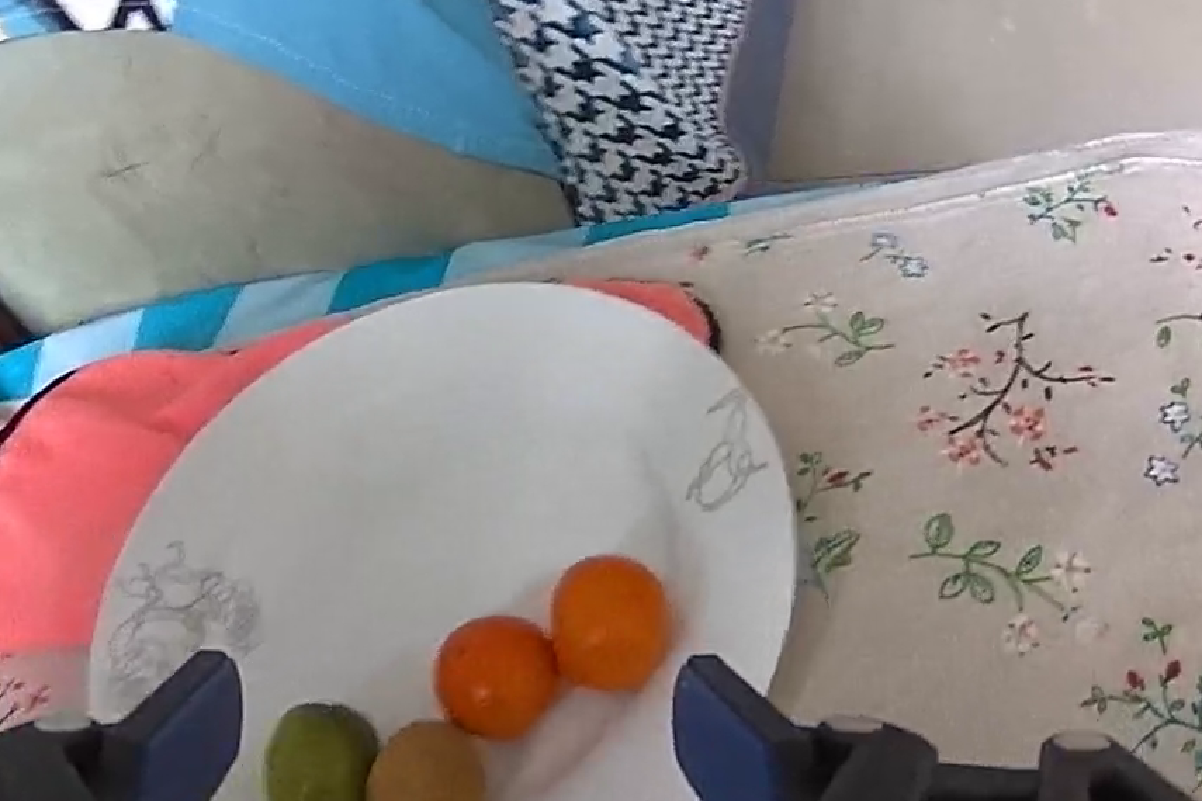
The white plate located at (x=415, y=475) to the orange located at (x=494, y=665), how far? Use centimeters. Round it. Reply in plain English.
The estimated distance from the orange located at (x=494, y=665) to the white plate located at (x=415, y=475) is 9 centimeters.
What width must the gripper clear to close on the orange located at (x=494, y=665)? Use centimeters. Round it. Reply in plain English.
Measured across, the orange located at (x=494, y=665) comes to 3 centimeters.
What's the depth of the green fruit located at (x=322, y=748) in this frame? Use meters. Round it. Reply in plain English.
The estimated depth of the green fruit located at (x=322, y=748) from the camera is 0.24 meters.
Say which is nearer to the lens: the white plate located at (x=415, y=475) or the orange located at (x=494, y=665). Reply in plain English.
Measured from the camera, the closer of the white plate located at (x=415, y=475) and the orange located at (x=494, y=665) is the orange.
